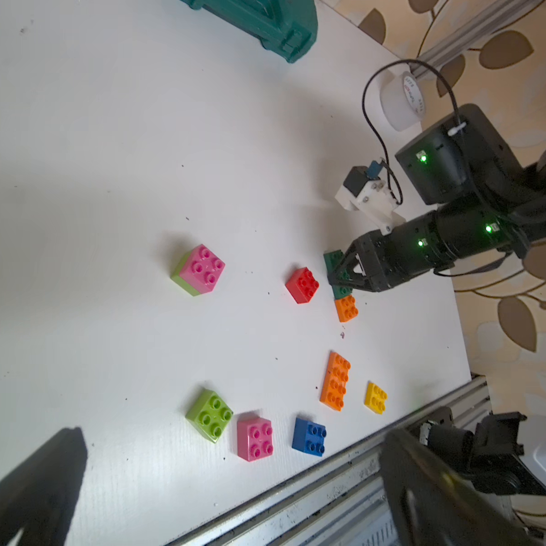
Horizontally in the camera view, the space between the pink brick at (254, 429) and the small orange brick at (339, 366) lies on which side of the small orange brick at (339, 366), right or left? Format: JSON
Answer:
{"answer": "left"}
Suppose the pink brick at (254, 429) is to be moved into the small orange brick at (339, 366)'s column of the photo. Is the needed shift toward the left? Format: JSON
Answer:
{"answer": "no"}
